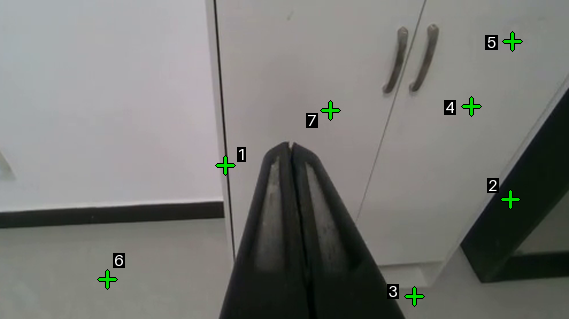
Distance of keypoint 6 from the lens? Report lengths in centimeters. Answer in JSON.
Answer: {"estimate_cm": 89.0}
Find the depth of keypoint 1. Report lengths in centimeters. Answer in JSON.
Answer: {"estimate_cm": 53.9}
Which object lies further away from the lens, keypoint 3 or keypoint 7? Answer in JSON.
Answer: {"estimate": "keypoint 3"}
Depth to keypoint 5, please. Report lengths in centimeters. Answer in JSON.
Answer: {"estimate_cm": 48.1}
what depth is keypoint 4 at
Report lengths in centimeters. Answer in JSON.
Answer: {"estimate_cm": 54.4}
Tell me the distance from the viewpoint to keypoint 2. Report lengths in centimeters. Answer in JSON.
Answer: {"estimate_cm": 83.3}
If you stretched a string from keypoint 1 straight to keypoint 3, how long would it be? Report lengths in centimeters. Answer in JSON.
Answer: {"estimate_cm": 65.5}
